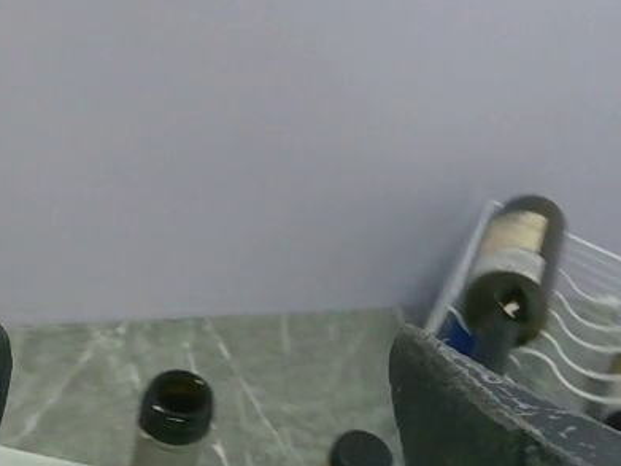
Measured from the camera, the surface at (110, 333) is 25.9 inches away.
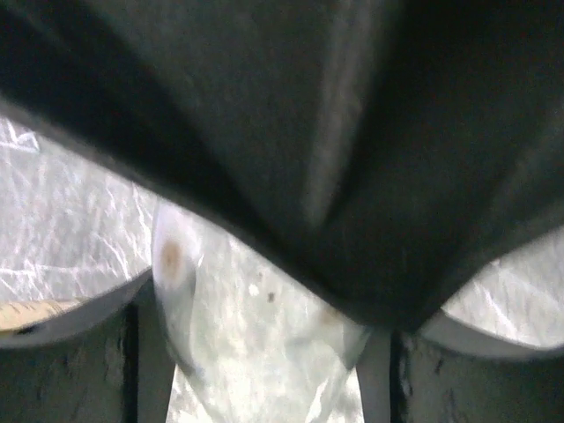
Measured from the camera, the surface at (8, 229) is 18.9 inches away.
